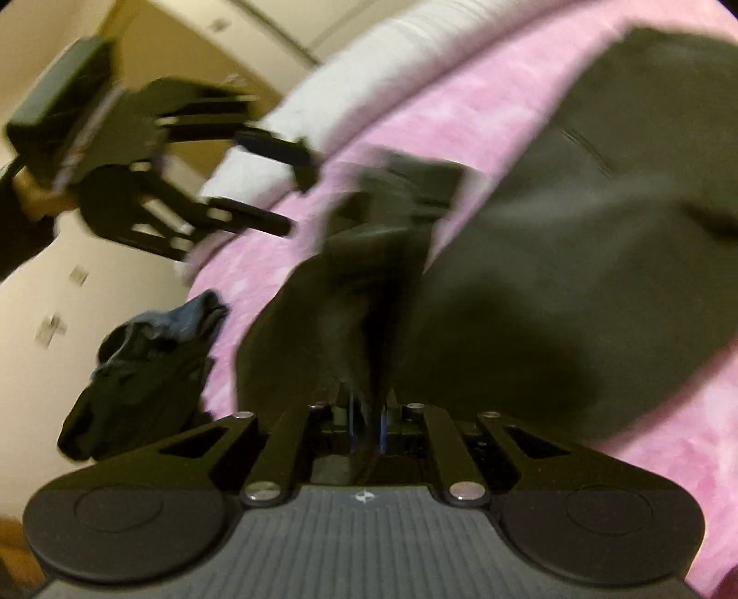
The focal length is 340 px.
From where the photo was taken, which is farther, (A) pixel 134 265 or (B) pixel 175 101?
(A) pixel 134 265

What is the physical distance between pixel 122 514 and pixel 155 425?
534 millimetres

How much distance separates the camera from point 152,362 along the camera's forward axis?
544 mm

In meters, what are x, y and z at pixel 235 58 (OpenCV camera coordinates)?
(-0.742, -1.432, 1.444)

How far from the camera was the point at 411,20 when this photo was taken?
0.57m

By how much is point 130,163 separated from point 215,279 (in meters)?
0.77

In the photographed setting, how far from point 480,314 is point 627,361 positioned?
119 mm

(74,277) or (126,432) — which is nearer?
(126,432)

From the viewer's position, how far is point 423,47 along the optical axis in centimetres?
53.3

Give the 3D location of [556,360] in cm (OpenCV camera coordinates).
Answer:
(12.6, 3.4, 19.6)

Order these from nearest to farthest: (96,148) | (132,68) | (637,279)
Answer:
(96,148) → (637,279) → (132,68)

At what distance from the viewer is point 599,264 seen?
0.20 meters

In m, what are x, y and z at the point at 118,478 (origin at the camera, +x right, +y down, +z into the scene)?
(-0.050, 0.034, 0.048)

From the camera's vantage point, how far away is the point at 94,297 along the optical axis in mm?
1502

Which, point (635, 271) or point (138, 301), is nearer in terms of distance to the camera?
point (635, 271)

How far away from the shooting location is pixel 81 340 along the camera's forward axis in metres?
1.38

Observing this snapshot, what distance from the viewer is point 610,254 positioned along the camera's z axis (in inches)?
7.65

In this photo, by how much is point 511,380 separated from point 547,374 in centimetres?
2.6

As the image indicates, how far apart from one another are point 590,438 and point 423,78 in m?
0.68

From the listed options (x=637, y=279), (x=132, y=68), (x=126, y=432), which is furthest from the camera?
(x=132, y=68)

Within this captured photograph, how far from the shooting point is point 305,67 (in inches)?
62.37

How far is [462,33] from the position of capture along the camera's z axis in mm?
486

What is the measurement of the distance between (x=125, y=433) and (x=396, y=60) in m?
0.88
